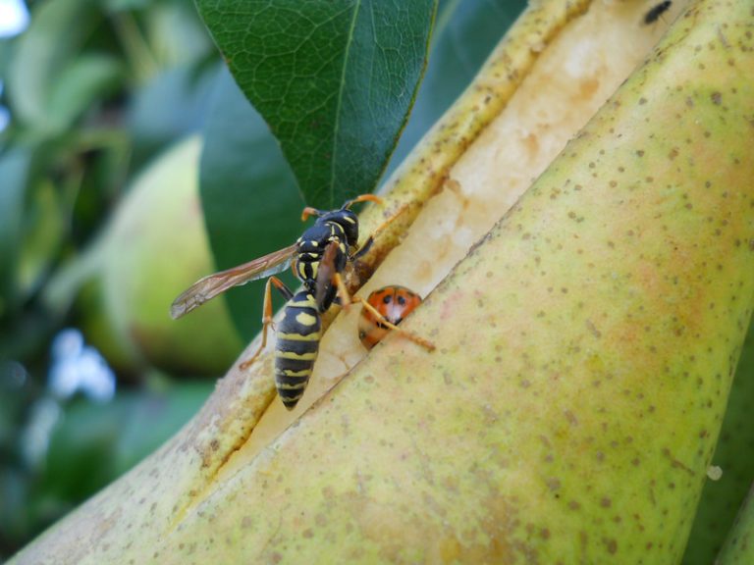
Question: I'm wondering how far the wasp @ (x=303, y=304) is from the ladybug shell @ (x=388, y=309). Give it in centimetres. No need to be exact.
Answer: The distance is about 1 cm.

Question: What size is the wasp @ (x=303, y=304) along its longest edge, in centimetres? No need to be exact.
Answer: I make the wasp @ (x=303, y=304) about 2 cm.

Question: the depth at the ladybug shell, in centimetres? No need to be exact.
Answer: Estimated at 12 cm.

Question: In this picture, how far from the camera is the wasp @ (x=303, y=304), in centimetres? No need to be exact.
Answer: The wasp @ (x=303, y=304) sits about 12 cm away.

